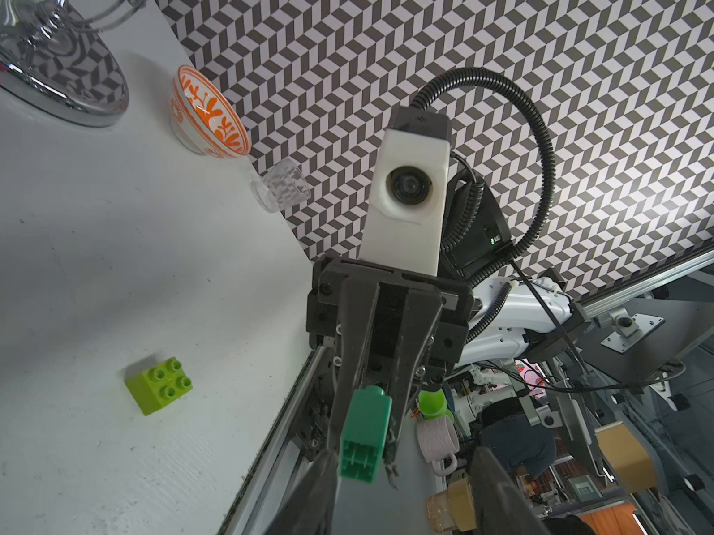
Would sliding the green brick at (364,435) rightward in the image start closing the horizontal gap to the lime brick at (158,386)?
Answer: No
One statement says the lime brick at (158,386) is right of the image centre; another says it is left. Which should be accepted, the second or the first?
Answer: The second
